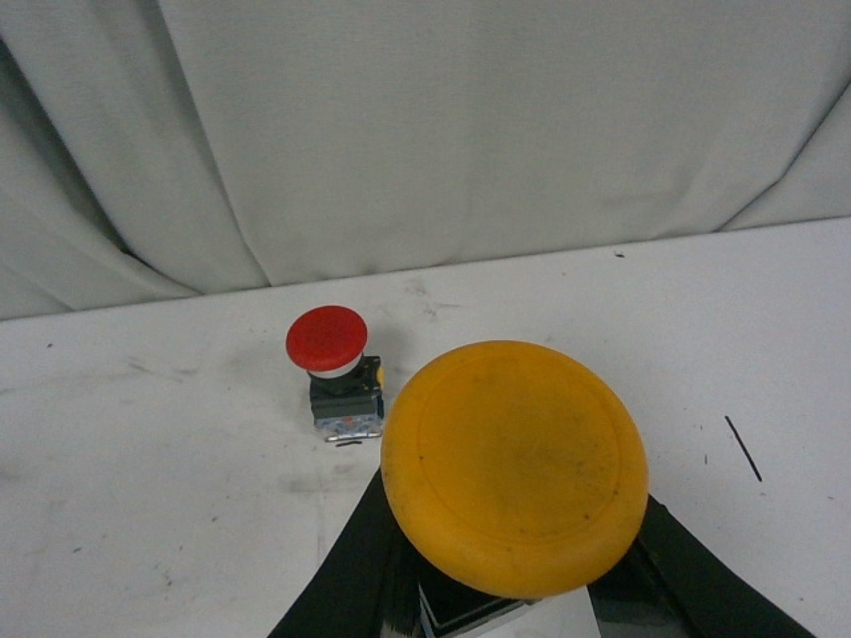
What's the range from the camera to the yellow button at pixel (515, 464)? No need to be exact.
Around 3 inches.
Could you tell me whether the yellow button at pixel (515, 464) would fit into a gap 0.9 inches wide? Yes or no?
No.
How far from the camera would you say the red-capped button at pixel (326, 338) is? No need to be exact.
Around 10 inches.
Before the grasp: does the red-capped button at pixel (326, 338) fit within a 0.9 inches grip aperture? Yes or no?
No.
